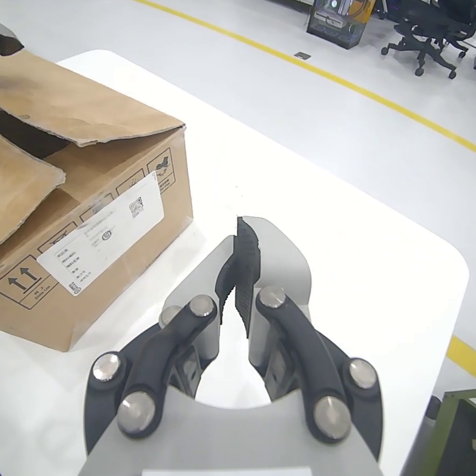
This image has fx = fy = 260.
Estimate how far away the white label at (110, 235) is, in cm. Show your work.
Physical size ≈ 12.6 cm
Edge pixels: (55, 278), (160, 197)
Apparent size = sqrt((160 - 55)^2 + (278 - 197)^2) = 133 px
Depth = focal length * physical size / apparent size = 260 * 12.6 / 133 = 24.6 cm
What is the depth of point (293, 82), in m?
1.823
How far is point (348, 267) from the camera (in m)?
0.373
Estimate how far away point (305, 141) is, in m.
1.492
